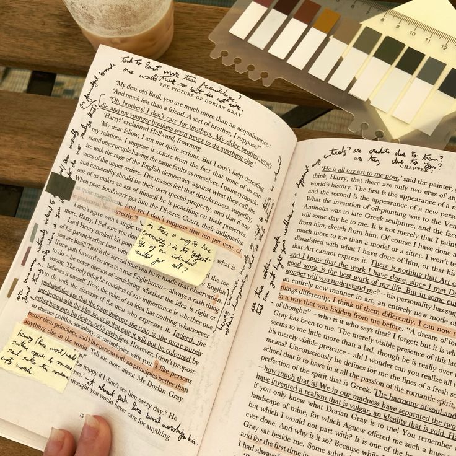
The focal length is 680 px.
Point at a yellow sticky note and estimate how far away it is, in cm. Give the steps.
Pixel: (173, 252)
Endpoints: (136, 240), (211, 266)
Size in pixels = √((211 − 136)² + (266 − 240)²) = 79 px
Actual size ≈ 4.8 cm
Distance from the camera = focal length × actual size / size in pixels = 680 × 4.8 / 79 = 41.3 cm
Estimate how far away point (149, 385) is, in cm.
40.0
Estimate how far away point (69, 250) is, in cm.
42.4
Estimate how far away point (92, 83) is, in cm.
44.4
